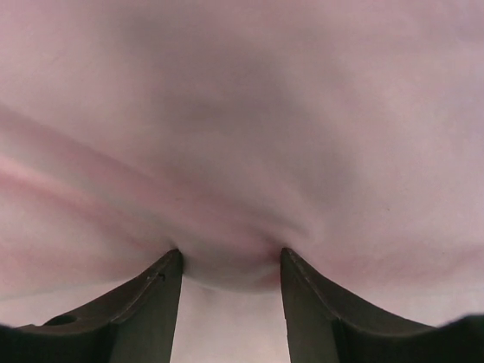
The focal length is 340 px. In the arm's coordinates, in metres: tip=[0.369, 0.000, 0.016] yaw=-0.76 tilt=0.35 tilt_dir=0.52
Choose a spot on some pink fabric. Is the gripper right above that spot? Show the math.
Pink fabric: at (227, 132)
Spot straight below the gripper: (229, 246)
Offset right in the picture ~ 0.000 m
Offset up in the picture ~ 0.051 m
Picture right, in the arm's axes = (cos(yaw), sin(yaw)) = (cos(-0.76), sin(-0.76)) = (0.725, -0.689)
Picture up, in the arm's axes = (-sin(yaw), cos(yaw)) = (0.689, 0.725)
Move = offset right * picture right + offset up * picture up = 0.000 * (0.725, -0.689) + 0.051 * (0.689, 0.725) = (0.035, 0.037) m
Goal = tip + move = (0.369, 0.000) + (0.035, 0.037) = (0.404, 0.037) m
Distance to move = sqrt(0.035**2 + 0.037**2) = 0.051 m
Lined up (within 0.02 m)? 0.051 >= 0.02, so no
